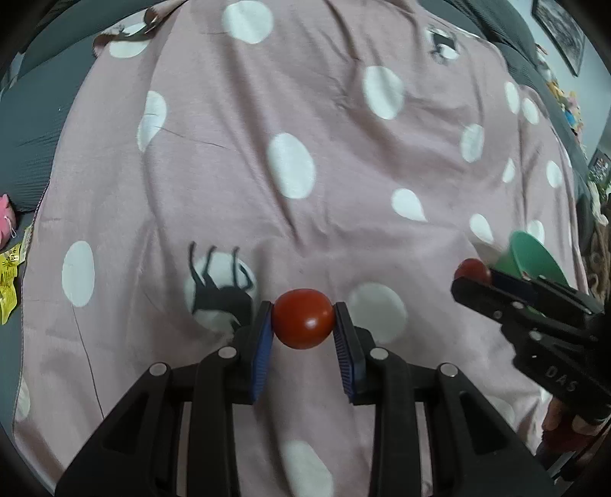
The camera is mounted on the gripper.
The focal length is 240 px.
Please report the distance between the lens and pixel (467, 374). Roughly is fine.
0.19 metres

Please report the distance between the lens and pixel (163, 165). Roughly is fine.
0.17 metres

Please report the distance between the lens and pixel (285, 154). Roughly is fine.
0.23 metres

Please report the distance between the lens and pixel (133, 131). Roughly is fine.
0.18 metres

